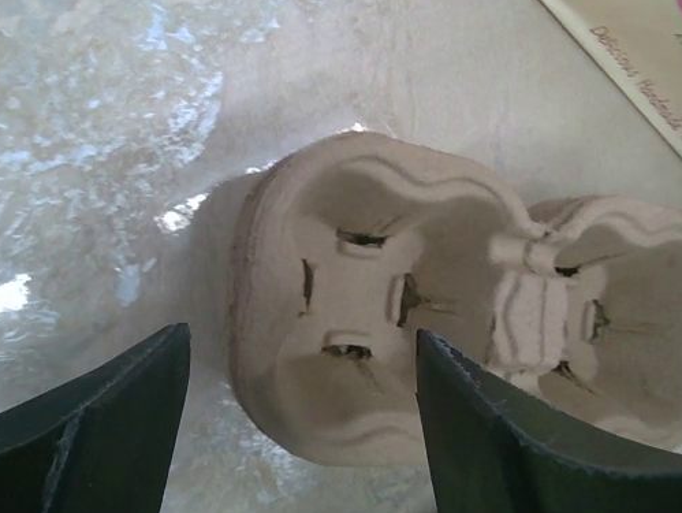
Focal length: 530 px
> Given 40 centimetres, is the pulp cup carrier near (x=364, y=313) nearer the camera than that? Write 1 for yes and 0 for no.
1
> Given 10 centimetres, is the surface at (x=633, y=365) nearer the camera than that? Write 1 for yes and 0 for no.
0
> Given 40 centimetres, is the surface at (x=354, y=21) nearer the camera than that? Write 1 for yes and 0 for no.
1
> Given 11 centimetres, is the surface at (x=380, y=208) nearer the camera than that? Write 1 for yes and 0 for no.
0
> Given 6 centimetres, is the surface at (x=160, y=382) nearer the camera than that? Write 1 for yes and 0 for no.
0
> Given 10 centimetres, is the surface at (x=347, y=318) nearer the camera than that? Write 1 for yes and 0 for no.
0
